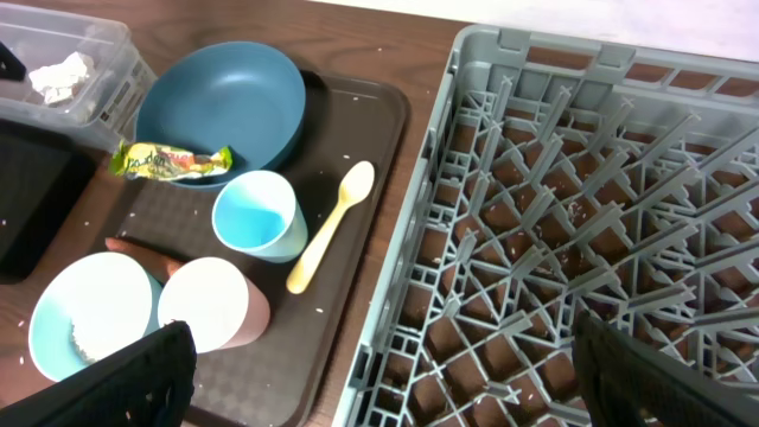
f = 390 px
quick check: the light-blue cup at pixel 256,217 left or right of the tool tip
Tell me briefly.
Easy: left.

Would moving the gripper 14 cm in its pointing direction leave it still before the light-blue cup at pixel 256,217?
yes

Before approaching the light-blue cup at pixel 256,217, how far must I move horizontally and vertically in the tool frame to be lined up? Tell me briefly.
Shift 12.0 cm to the left and 9.4 cm down.

